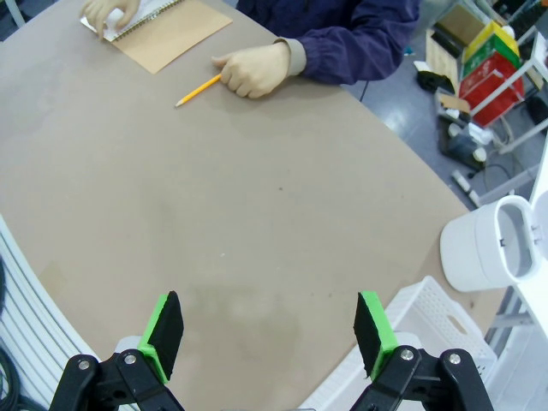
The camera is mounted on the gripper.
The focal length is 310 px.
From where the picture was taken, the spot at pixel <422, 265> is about 18 in away.
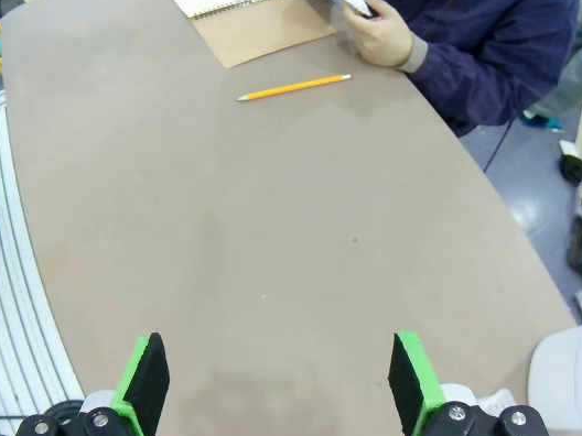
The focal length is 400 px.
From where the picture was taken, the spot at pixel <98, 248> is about 17 in away.
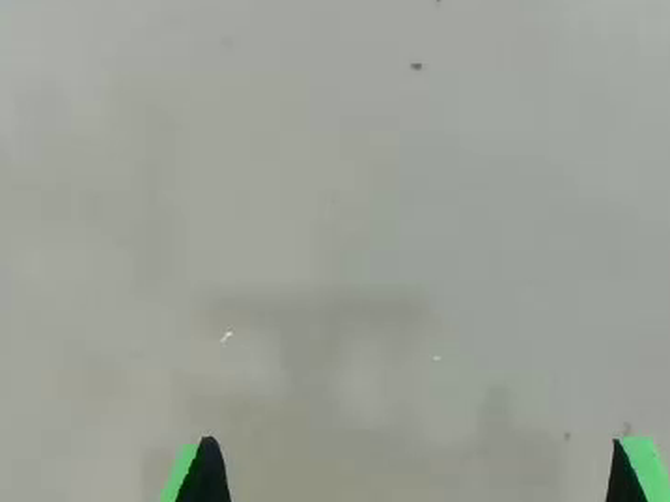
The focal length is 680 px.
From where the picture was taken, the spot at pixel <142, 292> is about 10 in away.
